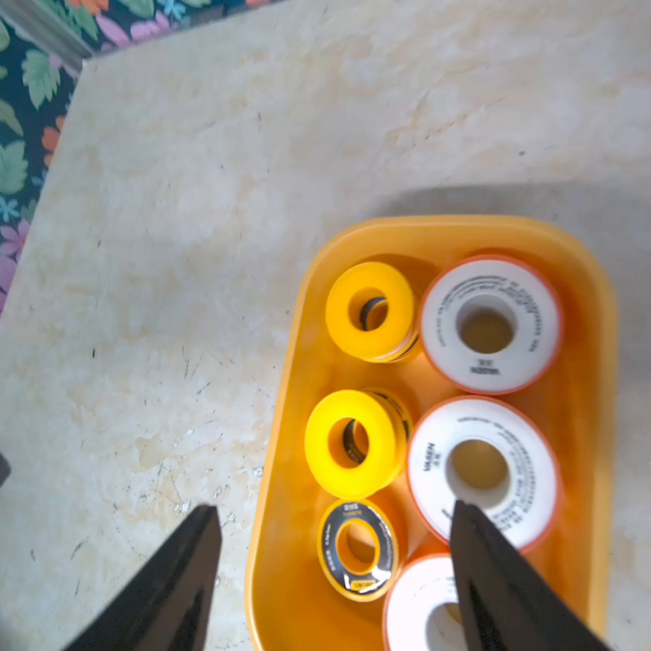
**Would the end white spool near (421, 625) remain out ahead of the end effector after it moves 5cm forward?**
no

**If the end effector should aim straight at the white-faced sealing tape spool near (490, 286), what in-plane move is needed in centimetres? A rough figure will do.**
right: 9cm, up: 2cm

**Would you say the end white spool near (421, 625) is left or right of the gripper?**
right

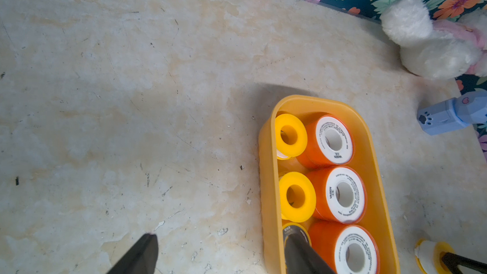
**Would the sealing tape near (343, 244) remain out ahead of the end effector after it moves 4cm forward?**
yes

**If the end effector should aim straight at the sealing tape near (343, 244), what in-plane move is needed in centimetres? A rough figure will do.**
right: 14cm, down: 12cm

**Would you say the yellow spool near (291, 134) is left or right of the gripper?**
right

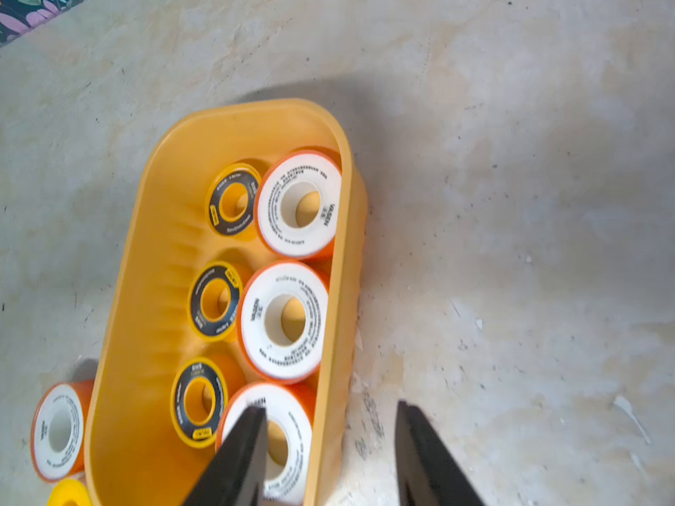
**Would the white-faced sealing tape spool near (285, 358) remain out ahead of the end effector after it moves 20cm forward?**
no

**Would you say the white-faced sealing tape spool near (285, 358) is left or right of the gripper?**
left

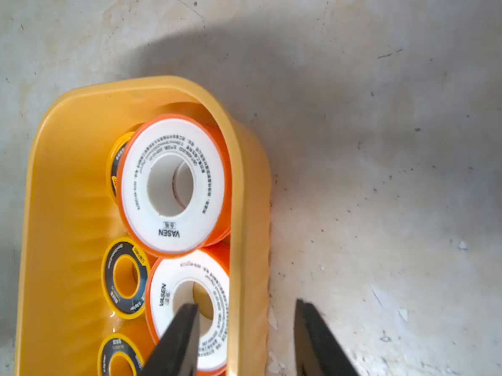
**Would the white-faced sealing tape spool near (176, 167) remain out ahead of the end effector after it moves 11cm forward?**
no

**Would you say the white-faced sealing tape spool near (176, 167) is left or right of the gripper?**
left

